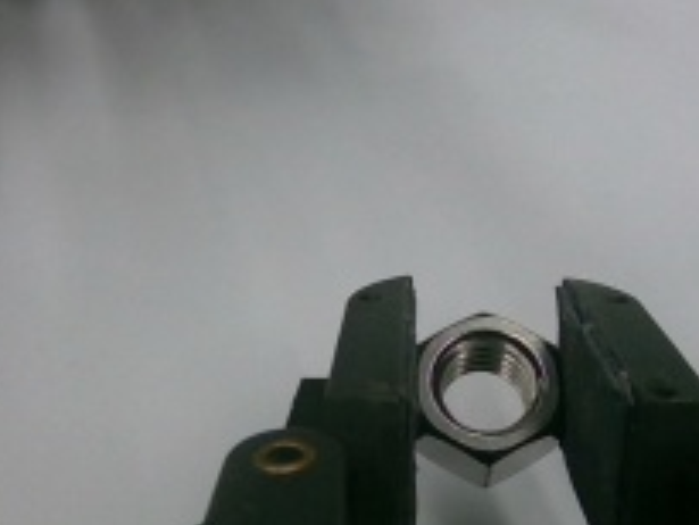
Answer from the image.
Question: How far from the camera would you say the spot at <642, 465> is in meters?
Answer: 0.07

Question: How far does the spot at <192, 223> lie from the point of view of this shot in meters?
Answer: 0.17

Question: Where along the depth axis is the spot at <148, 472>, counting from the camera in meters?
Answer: 0.14

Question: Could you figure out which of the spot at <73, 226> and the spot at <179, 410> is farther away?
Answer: spot at <73, 226>

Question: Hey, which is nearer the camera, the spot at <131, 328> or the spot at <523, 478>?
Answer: spot at <523, 478>

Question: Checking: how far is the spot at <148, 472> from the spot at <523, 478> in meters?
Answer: 0.07

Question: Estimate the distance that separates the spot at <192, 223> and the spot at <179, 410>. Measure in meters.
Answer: 0.05

